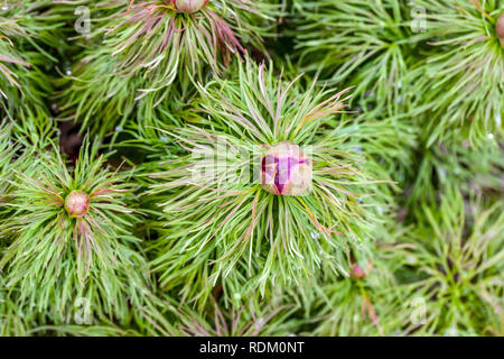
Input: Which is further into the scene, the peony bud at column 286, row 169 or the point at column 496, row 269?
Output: the point at column 496, row 269
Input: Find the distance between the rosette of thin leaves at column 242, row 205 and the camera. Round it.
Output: 43 cm
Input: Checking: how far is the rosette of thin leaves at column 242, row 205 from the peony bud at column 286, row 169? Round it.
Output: 4 cm
